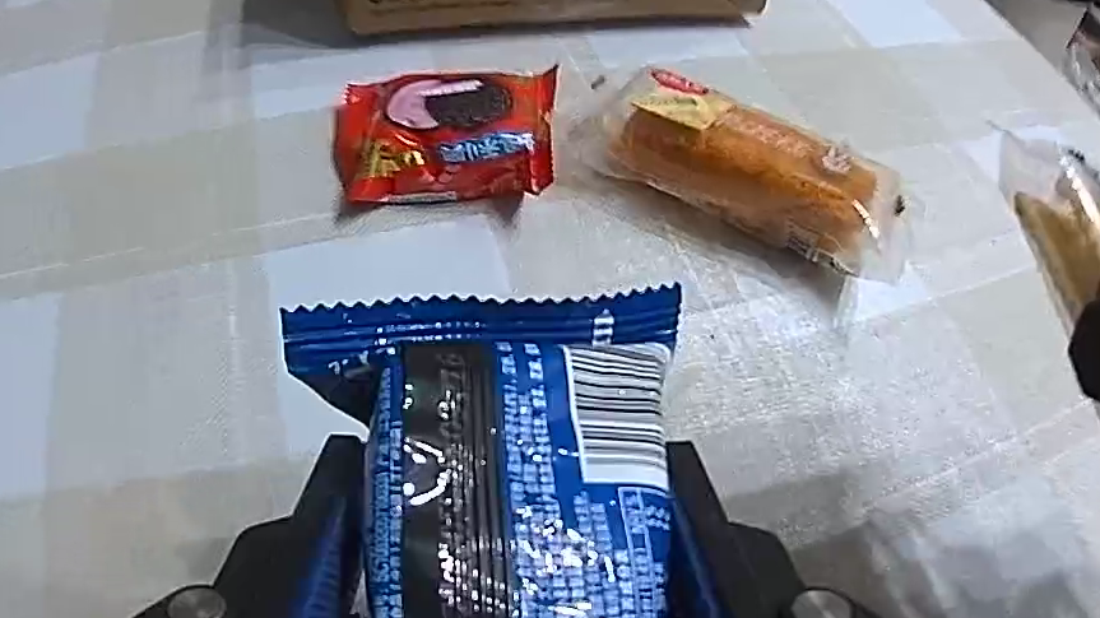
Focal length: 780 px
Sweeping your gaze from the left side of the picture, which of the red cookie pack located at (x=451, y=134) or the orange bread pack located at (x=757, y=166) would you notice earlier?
The red cookie pack.
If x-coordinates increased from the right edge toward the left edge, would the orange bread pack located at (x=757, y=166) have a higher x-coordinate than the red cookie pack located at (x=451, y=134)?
No.
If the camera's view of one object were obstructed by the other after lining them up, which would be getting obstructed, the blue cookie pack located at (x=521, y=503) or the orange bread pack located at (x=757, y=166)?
The orange bread pack.
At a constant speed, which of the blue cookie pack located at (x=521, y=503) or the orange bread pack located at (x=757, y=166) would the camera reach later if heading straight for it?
The orange bread pack.
